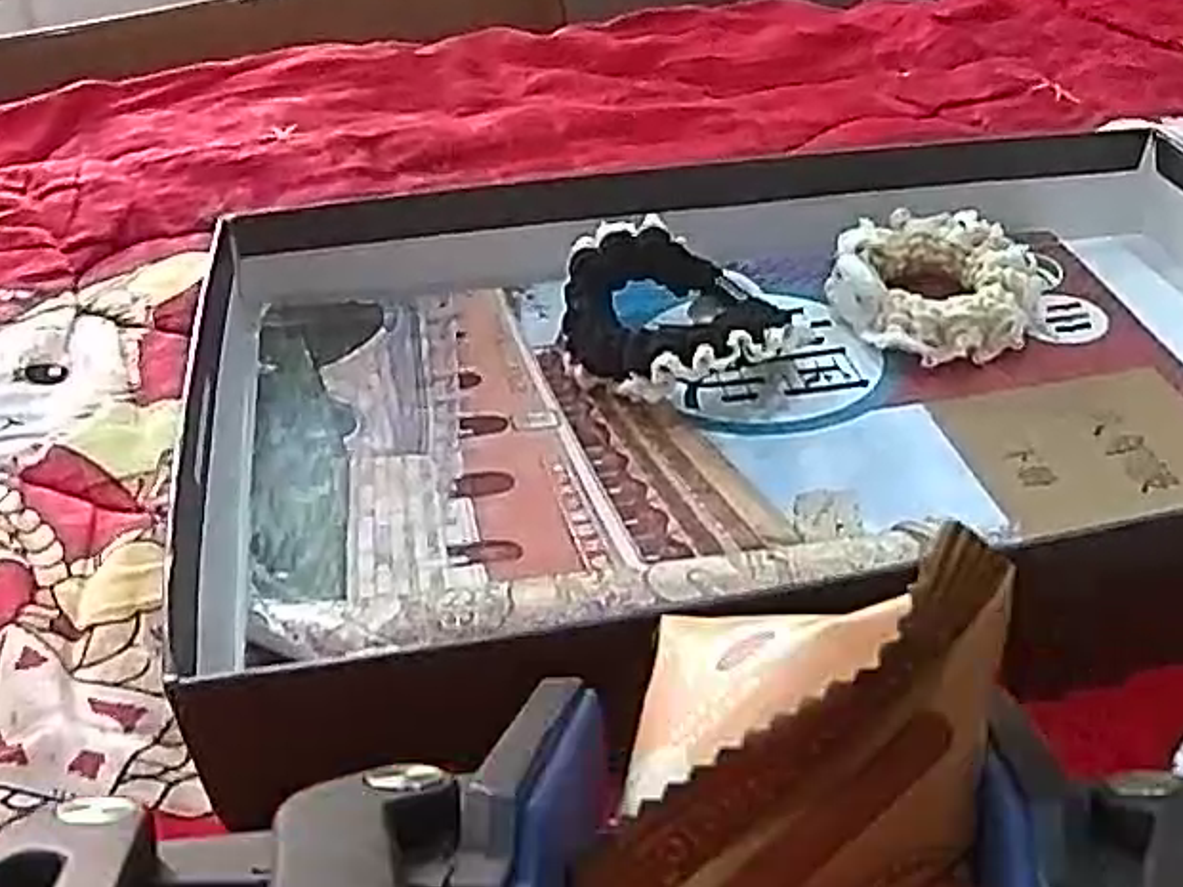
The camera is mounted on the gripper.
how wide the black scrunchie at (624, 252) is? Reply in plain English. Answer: About 2.2 in.
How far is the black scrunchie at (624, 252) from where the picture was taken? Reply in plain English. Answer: Approximately 15.8 in.
